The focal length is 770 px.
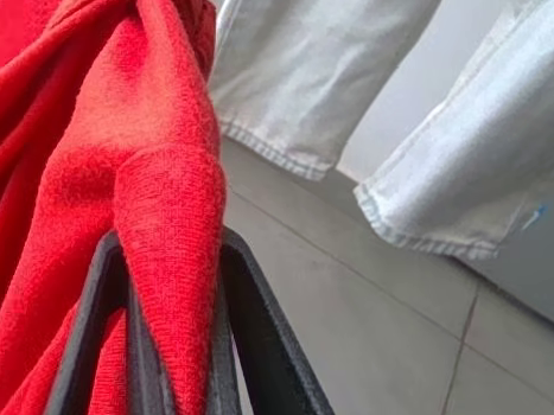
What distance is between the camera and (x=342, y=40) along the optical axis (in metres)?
0.815

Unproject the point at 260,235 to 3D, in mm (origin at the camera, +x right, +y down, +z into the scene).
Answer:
(-35, 52, 1486)

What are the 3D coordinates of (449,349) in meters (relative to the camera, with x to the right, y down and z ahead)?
(0.306, 0.262, 1.498)

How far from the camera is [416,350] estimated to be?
145.8 centimetres

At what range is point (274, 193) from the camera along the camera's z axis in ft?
5.273

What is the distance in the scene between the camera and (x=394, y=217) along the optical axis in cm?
81.9

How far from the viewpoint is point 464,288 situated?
5.417 feet

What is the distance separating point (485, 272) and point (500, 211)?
842mm

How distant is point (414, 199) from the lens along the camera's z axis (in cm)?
81.1

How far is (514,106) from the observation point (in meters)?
0.769

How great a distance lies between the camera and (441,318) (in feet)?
5.093

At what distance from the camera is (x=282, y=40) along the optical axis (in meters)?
0.850

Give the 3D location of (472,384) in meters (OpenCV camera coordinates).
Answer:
(0.338, 0.318, 1.456)
